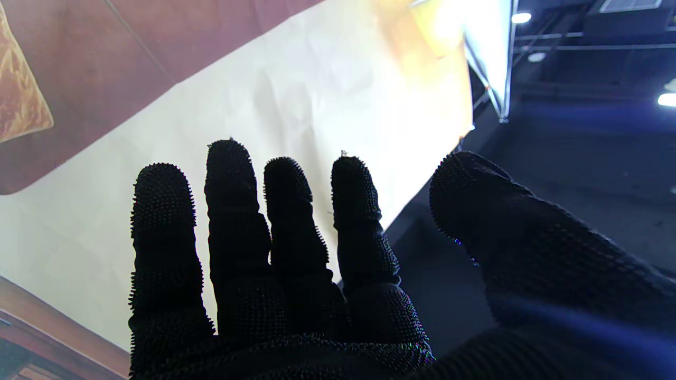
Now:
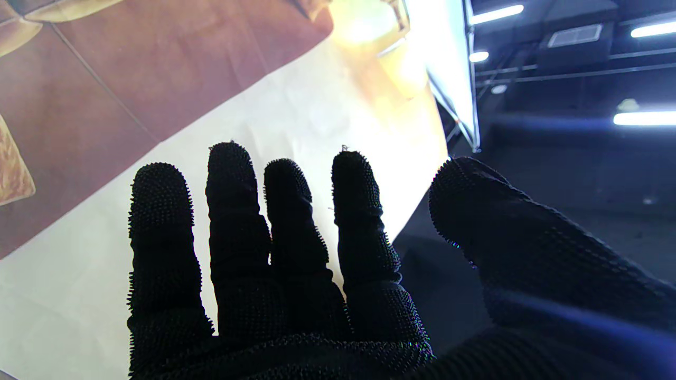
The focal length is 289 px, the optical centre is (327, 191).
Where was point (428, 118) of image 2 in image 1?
[456, 81]
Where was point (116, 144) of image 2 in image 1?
[133, 82]
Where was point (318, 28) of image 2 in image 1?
out of view
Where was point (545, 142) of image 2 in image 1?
[577, 119]
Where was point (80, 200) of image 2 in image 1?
[97, 136]
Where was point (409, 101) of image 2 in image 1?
[439, 60]
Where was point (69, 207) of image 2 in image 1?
[87, 143]
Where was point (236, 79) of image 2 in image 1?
[257, 19]
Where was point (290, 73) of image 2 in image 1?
[315, 17]
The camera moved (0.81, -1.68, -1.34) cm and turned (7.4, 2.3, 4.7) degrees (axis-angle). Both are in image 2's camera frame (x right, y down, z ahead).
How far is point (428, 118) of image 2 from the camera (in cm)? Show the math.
In image 1: (456, 81)
Lens distortion: small
Without the rotation = (456, 81) rotated by (-7.4, -2.3, -4.7) degrees = (430, 114)
Parallax in y = 114 - 118 = -4 px, too small to triangulate
Estimated depth ≈ 128.4 cm
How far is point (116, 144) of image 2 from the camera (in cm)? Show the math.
In image 1: (133, 82)
Lens distortion: small
Without the rotation = (133, 82) rotated by (-7.4, -2.3, -4.7) degrees = (116, 137)
Parallax in y = 137 - 144 = -7 px, too small to triangulate
Estimated depth ≈ 64.9 cm
